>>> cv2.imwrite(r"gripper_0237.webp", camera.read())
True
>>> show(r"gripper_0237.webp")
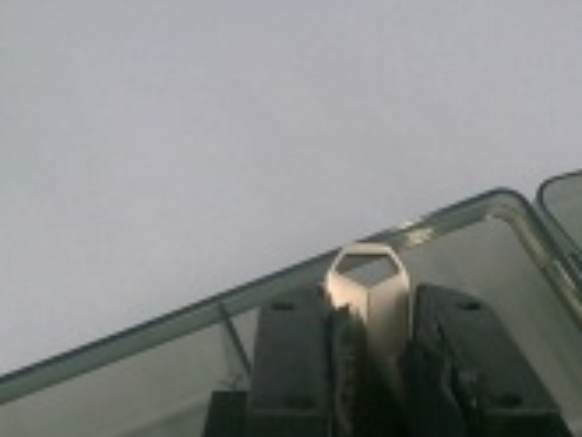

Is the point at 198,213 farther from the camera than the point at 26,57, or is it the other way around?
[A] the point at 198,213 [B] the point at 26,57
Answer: B
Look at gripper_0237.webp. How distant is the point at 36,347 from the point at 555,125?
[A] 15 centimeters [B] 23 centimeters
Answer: A
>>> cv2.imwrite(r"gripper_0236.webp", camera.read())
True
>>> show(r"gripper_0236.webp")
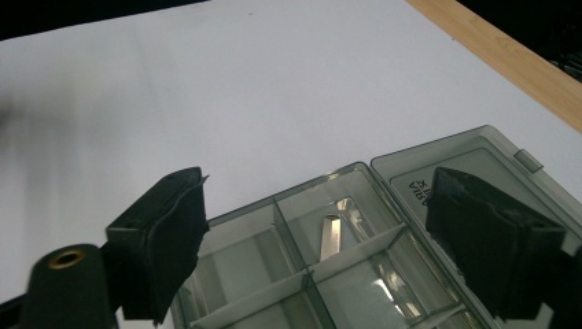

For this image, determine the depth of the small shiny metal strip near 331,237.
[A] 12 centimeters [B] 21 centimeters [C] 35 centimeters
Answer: B
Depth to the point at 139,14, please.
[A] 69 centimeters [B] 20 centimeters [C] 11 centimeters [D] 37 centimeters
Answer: D
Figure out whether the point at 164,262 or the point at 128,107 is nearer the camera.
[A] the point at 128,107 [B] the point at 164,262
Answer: B
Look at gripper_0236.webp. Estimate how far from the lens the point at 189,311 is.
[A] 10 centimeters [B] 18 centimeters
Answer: B
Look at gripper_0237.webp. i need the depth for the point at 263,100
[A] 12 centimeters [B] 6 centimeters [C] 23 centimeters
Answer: C
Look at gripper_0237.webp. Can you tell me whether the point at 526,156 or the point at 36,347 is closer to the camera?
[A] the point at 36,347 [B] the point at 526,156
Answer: A
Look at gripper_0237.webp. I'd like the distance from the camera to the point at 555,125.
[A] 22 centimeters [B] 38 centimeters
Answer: A
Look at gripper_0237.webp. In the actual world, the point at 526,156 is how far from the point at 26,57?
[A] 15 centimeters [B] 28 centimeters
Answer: A
